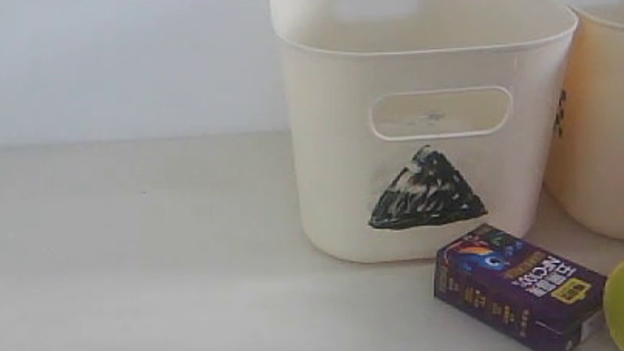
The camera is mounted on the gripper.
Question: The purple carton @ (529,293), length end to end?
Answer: 9.3 cm

